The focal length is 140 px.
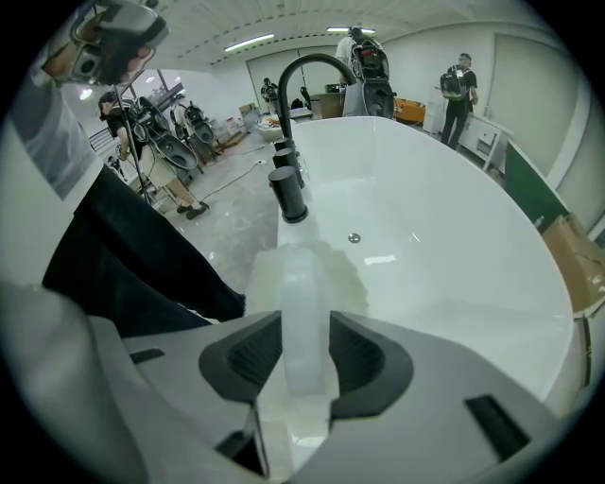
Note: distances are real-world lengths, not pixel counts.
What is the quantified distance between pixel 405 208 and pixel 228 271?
123.9cm

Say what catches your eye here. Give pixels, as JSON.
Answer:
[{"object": "bathtub", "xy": [445, 228]}]

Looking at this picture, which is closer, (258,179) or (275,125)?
(258,179)

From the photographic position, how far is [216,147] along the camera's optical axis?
9.535 ft

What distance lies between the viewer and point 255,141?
2848 millimetres

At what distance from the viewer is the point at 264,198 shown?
1362mm

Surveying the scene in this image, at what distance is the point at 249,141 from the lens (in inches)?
118.27

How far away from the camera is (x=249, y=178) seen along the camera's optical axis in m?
1.706

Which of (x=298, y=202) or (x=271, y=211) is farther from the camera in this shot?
(x=271, y=211)

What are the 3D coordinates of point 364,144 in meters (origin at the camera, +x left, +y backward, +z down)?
(-0.436, -0.896, -0.729)

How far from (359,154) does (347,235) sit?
0.670 metres

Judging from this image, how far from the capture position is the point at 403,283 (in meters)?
0.574

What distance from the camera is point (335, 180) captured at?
3.481 ft

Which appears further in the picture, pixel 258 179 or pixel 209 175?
pixel 209 175

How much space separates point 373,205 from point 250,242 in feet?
3.028

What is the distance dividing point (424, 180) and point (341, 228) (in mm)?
521

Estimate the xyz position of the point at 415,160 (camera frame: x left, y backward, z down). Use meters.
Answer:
(-0.586, -0.590, -0.438)

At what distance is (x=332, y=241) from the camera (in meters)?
0.782
